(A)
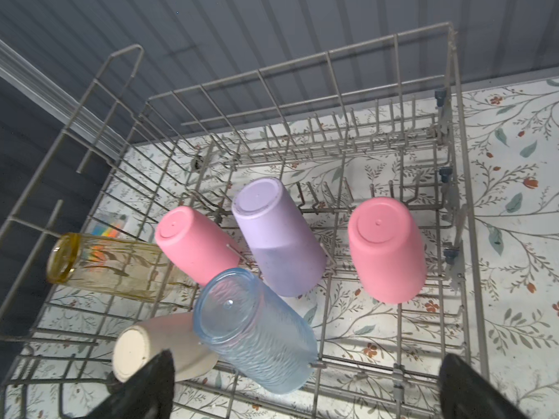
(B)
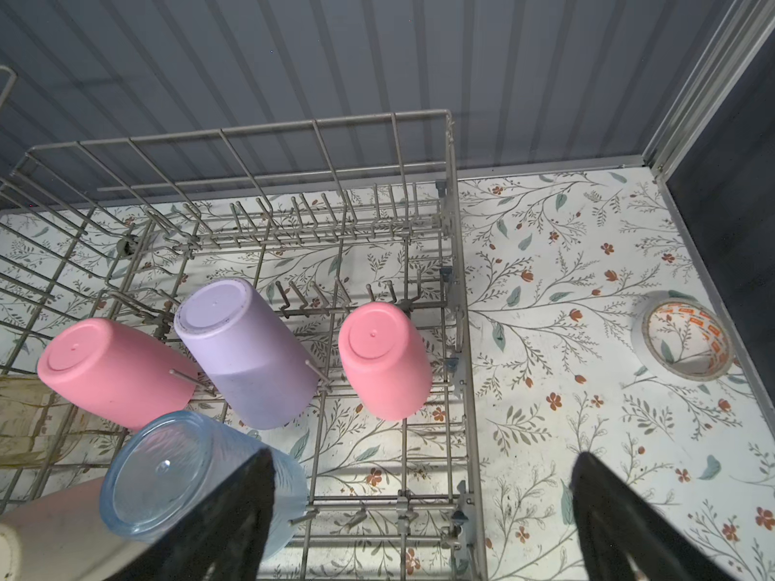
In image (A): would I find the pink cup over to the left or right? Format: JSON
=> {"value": "right"}
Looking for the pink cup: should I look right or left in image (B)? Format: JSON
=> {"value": "left"}
